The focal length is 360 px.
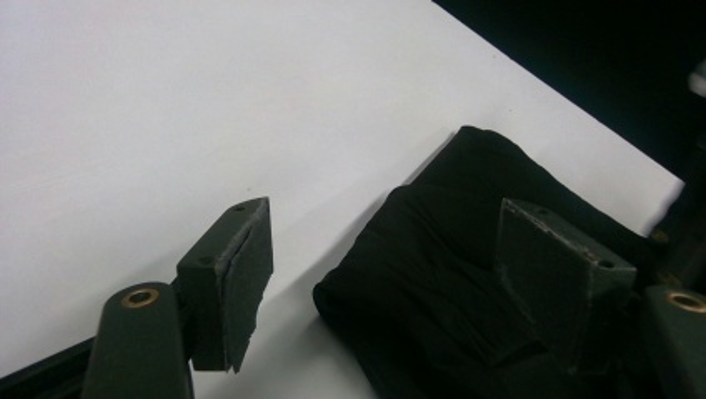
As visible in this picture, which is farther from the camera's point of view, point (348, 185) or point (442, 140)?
point (442, 140)

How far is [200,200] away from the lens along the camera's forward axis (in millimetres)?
161

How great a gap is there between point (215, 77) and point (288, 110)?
0.047 metres

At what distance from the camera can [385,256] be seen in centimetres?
17.2

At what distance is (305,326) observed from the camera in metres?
0.144

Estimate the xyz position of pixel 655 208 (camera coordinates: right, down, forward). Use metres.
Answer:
(0.273, 0.008, 0.323)

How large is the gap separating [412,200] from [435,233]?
22mm

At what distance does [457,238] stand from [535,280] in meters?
0.113

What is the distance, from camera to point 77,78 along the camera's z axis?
17.7 centimetres

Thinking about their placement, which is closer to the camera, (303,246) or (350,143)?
(303,246)

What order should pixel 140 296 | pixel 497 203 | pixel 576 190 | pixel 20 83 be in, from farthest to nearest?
pixel 576 190 > pixel 497 203 > pixel 20 83 > pixel 140 296

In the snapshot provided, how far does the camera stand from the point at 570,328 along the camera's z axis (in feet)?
0.235

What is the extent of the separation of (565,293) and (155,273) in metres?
0.131

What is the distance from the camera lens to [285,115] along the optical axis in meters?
0.216

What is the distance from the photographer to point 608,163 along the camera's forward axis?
34.5 centimetres

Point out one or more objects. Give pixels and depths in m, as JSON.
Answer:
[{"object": "cloth", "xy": [433, 275], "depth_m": 0.178}]

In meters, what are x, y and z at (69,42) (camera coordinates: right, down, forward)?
(-0.150, -0.083, 0.189)

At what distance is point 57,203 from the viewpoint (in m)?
0.137
